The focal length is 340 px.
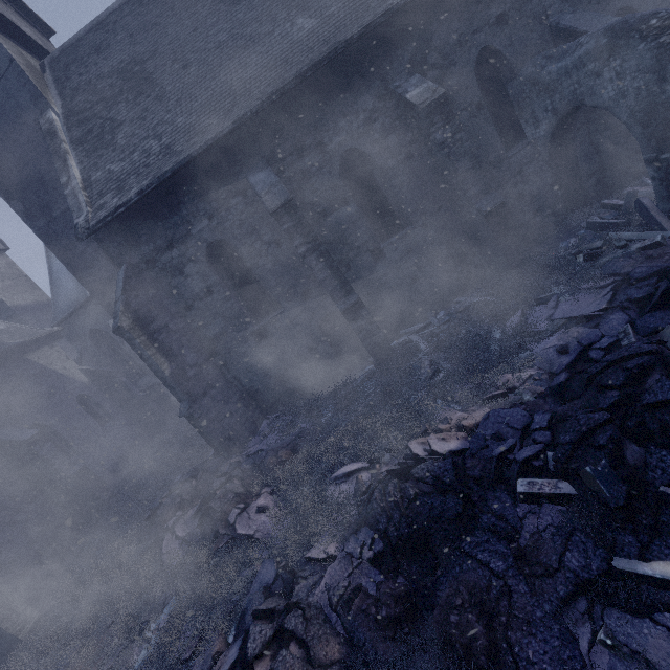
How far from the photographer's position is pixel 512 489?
155 inches

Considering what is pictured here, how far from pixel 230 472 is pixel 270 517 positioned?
2182 millimetres

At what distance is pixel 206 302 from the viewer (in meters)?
9.47

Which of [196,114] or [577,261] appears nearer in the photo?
[577,261]

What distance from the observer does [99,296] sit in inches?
448

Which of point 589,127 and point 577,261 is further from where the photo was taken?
point 589,127

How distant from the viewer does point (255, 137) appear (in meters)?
8.53

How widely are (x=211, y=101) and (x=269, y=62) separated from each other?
1.75 metres

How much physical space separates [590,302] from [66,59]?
16202 millimetres

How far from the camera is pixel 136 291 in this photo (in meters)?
8.77

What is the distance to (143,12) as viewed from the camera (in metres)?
10.3

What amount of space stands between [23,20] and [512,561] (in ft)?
62.2

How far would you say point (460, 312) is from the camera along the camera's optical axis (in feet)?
30.2

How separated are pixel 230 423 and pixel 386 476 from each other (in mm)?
5637

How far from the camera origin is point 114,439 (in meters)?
16.4

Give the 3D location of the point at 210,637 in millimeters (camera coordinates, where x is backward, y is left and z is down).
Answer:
(-4887, 1810, 4406)

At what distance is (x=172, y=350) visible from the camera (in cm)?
906

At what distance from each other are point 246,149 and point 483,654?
33.1 feet

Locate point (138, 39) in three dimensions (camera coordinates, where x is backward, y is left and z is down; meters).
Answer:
(-10.01, 5.86, -8.84)

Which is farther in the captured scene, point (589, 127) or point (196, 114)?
point (589, 127)

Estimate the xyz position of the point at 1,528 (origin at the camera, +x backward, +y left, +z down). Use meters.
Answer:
(-10.22, 10.17, 5.89)

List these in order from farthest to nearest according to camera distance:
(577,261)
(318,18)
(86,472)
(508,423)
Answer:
(86,472)
(318,18)
(577,261)
(508,423)

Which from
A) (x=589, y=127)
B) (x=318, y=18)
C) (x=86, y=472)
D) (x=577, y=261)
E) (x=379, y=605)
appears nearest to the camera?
(x=379, y=605)
